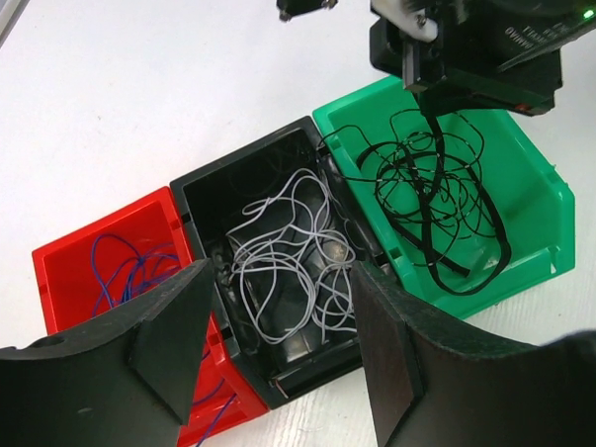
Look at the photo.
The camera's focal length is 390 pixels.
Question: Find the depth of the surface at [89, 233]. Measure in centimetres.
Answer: Roughly 29.3 cm.

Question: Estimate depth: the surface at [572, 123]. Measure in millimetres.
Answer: Roughly 331 mm.

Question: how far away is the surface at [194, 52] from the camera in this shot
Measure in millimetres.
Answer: Roughly 432 mm.

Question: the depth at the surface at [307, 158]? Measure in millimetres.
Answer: Roughly 314 mm.

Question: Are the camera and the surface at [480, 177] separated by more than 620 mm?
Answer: No.

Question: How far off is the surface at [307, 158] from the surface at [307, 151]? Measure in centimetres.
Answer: Roughly 1.1 cm.

